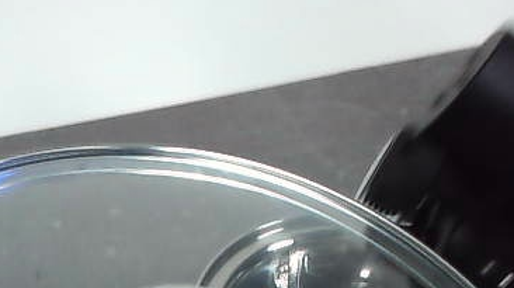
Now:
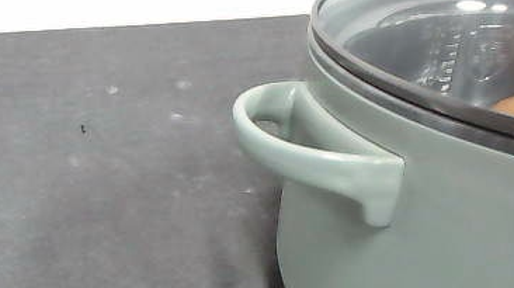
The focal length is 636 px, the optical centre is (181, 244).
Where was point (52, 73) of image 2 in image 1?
hidden
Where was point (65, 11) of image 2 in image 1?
[9, 131]
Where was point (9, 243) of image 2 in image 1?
out of view
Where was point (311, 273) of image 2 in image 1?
out of view
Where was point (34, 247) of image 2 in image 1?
out of view
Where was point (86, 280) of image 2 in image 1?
out of view
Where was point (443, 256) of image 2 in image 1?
out of view
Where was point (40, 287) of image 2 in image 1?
out of view
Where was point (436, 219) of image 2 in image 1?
out of view
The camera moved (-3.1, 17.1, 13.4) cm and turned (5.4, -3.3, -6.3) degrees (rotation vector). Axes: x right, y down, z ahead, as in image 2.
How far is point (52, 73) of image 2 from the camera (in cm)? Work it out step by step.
Same point in image 1: hidden, so can't triangulate
Depth by eye ≈ 60.7 cm
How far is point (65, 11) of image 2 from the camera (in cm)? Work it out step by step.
Same point in image 1: (9, 131)
Lens distortion: small
With the camera's turn undone = (9, 131) rotated by (-5.4, 3.3, 6.3) degrees = (59, 177)
Parallax in y = 177 - 11 = 166 px
Pixels from centre = 177 - 244 = -67 px
Depth = (focal length × move down - pixels from centre × move ahead) / parallax = (636 × 17.1 - (-67) × 13.4) / 166 = (10875.6 - (-897.8)) / 166 = 11773.4 / 166 = 70.9 cm
